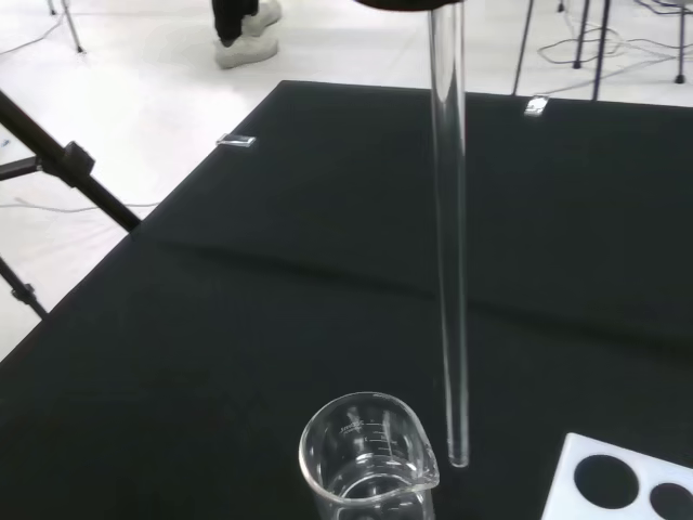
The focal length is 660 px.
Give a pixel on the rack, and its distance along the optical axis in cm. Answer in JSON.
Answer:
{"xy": [629, 481], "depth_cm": 32.9}

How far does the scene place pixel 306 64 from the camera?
258.4 centimetres

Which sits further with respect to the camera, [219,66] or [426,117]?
[219,66]

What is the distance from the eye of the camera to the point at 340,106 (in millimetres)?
827

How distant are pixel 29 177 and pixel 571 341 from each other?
7.026 ft

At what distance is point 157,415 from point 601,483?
327 millimetres

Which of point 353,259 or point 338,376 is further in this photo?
point 353,259

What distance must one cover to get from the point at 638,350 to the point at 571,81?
190.3 centimetres

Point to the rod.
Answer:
(447, 237)

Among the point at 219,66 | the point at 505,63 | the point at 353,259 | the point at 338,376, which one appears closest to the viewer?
the point at 338,376

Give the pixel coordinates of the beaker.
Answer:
[367,454]

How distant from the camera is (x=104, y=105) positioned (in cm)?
251.5

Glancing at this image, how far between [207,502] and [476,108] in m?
0.530

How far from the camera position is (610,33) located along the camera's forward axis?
95.49 inches

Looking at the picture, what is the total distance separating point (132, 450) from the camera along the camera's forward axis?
1.610 ft

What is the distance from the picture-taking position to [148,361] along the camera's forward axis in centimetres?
55.4

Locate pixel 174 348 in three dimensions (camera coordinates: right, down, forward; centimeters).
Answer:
(-14.8, 7.4, 56.1)

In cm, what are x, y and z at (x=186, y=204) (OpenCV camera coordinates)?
(-17.6, -6.2, 71.8)

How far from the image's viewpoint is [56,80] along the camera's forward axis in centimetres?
275.5

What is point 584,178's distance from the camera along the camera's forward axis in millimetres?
647
